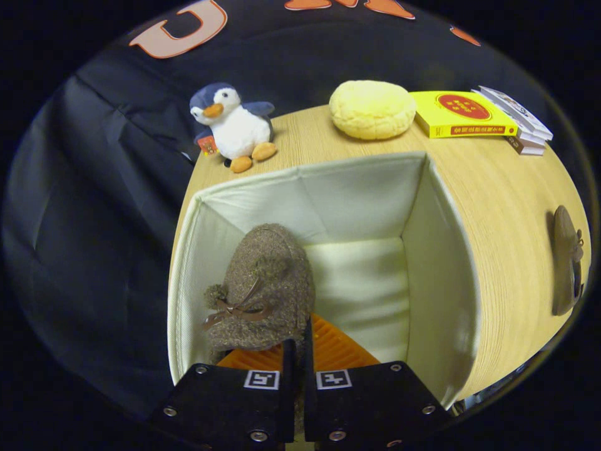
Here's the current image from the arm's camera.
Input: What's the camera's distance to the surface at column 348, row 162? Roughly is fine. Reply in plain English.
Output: About 14 centimeters from the camera.
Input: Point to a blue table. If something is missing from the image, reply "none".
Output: none
